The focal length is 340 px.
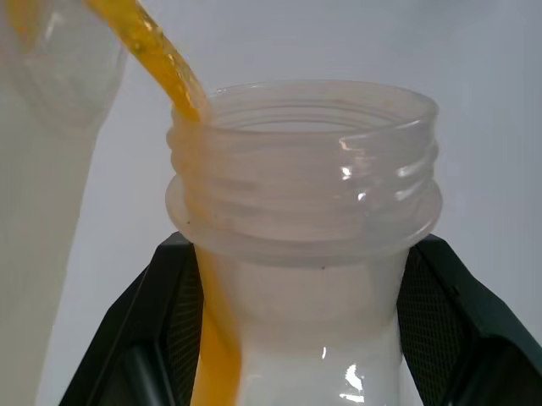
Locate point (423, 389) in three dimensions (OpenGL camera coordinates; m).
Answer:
(0.034, -0.040, -0.071)

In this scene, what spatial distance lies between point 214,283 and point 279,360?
27 mm

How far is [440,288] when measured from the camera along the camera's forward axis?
66 millimetres

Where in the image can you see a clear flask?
[305, 253]

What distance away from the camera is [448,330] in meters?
0.064

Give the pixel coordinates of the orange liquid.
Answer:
[156, 63]

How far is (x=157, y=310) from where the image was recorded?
62 mm

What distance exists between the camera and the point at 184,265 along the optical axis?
7.0 centimetres

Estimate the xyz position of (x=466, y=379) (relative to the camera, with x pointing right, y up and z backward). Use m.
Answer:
(0.037, -0.033, -0.061)

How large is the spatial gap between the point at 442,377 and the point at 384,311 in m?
0.019

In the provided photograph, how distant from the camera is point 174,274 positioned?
68 mm

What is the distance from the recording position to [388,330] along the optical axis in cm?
8.4

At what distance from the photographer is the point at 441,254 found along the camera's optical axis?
0.238ft

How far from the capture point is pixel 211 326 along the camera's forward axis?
0.083 m
